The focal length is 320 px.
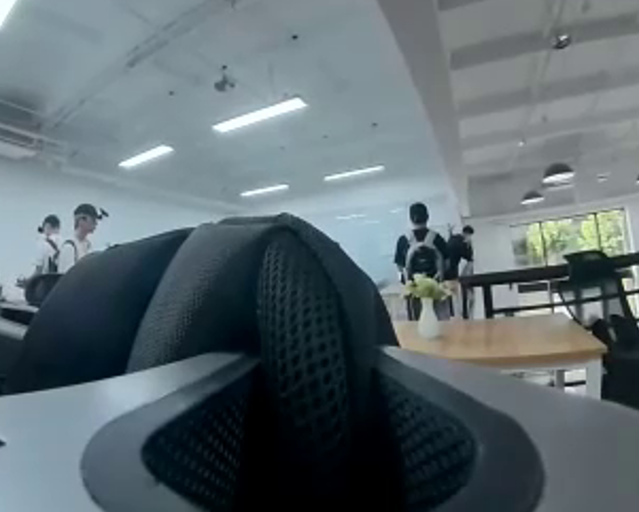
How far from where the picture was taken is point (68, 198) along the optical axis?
4841 mm

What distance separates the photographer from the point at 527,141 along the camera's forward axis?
20.866 ft

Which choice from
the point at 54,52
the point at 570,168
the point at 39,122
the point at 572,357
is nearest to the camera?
the point at 572,357

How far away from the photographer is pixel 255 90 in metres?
4.357

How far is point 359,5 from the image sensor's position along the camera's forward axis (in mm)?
2722

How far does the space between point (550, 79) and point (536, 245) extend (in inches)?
188.53

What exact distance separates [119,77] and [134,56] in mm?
502

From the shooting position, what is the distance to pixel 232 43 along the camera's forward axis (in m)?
3.190

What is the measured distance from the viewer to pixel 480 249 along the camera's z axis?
8.555 meters

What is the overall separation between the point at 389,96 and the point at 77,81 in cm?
476.9

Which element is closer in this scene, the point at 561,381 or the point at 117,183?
the point at 561,381

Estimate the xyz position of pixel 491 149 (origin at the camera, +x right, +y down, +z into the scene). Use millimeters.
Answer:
(4167, -2404, 6879)

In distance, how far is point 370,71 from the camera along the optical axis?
4058mm

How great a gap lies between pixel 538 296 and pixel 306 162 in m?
7.662

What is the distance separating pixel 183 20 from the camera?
2408 mm

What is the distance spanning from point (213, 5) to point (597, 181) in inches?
360.78

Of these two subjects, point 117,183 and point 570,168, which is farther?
point 117,183

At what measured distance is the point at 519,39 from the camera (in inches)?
133.94

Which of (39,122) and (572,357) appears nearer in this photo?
(572,357)

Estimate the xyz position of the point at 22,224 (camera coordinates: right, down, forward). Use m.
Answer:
(-4.836, -0.282, 4.107)

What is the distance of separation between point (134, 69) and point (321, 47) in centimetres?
234.2

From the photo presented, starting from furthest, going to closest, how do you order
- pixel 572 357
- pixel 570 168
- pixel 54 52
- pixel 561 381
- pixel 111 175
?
1. pixel 111 175
2. pixel 570 168
3. pixel 54 52
4. pixel 561 381
5. pixel 572 357

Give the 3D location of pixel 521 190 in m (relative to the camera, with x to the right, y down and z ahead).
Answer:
(5.408, -1.566, 7.667)
